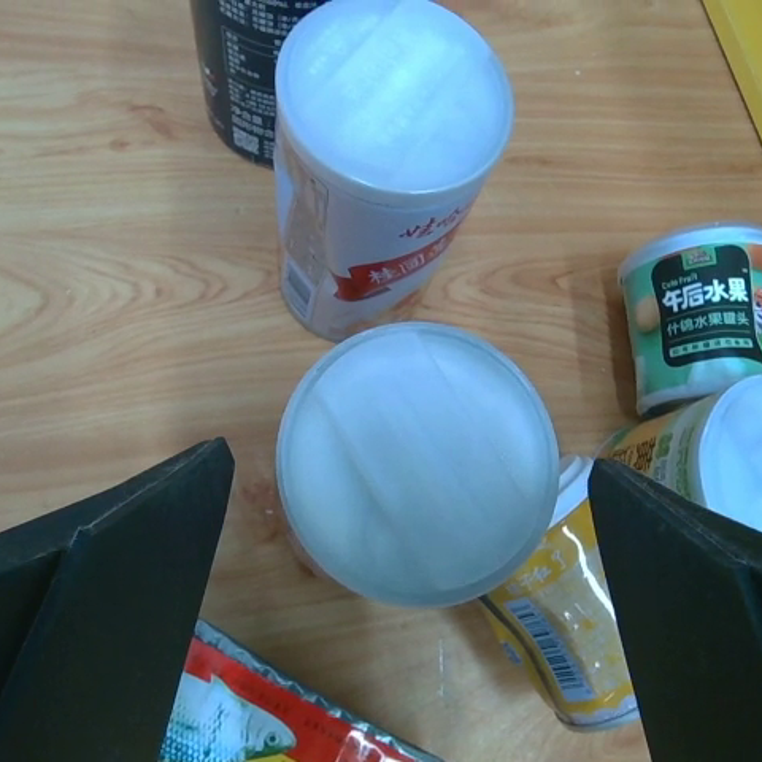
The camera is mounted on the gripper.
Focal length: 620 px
1. If the dark can located at (237,32) slid into the white-lidded can located at (396,99), which way would the white-lidded can located at (396,99) get knocked from the camera's view, left or right?
1. left
2. right
2. right
2. If you ran np.flipud on the photo, which side would the dark can located at (237,32) appear on, left or right?
1. right
2. left
2. left
